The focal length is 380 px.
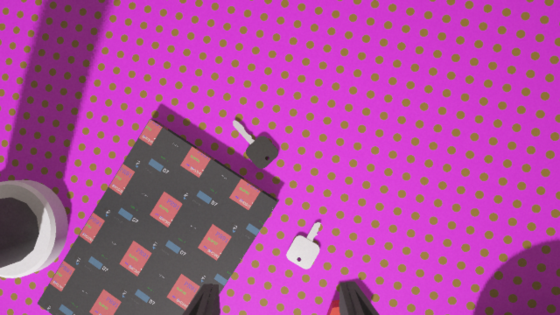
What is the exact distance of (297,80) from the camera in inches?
13.59

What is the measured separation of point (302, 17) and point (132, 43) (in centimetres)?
16.2

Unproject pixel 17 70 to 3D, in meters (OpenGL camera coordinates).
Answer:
(-0.256, 0.085, -0.373)

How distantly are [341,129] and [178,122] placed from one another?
15.1cm

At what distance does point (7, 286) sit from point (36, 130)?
0.154 m

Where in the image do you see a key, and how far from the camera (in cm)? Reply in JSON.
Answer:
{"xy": [258, 148], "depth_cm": 34.4}

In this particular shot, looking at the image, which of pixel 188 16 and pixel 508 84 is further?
pixel 188 16

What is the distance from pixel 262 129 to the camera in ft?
1.142

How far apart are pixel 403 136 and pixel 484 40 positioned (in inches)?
4.21

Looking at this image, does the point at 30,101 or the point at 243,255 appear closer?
the point at 243,255

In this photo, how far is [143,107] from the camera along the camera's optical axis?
0.360 metres

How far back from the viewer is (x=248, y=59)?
0.350 m

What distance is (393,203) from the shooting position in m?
0.335

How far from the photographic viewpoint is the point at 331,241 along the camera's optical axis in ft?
1.117

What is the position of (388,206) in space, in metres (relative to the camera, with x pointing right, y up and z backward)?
(0.095, -0.044, -0.336)

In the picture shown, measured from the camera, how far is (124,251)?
0.344 metres

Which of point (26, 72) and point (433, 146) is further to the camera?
point (26, 72)

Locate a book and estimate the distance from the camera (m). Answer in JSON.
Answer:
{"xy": [159, 233], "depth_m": 0.341}

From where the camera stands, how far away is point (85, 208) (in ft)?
1.195
